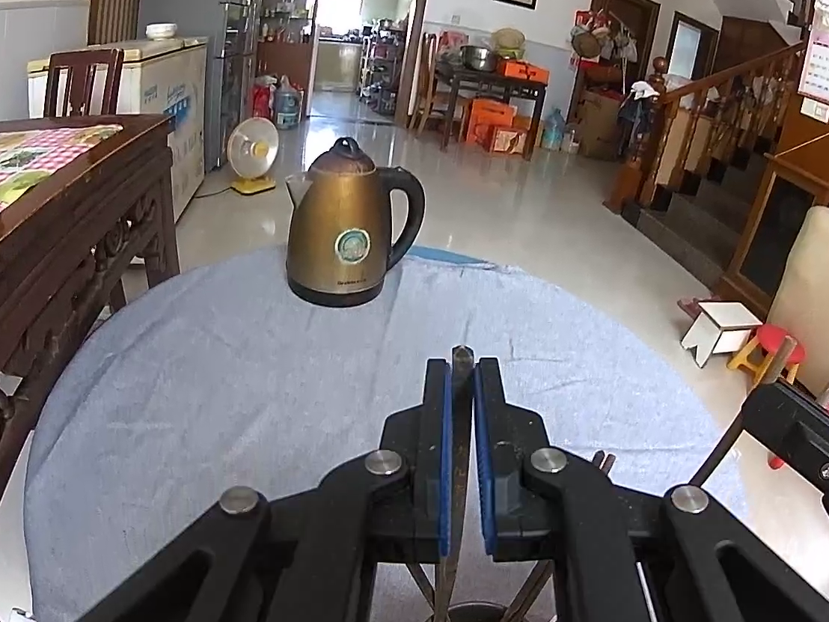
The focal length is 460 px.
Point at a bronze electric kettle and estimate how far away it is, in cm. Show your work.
Position in the image: (344, 251)
Edge pixels: (298, 296), (376, 166)
Apparent size = sqrt((376 - 298)^2 + (296 - 166)^2) = 152 px
True size: about 22.4 cm
Depth = focal length * true size / apparent size = 460 * 22.4 / 152 = 67.8 cm
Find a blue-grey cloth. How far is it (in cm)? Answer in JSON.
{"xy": [220, 380], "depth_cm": 48.2}
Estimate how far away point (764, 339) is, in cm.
153.9
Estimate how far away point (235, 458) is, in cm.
39.5
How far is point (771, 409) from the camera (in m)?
0.118
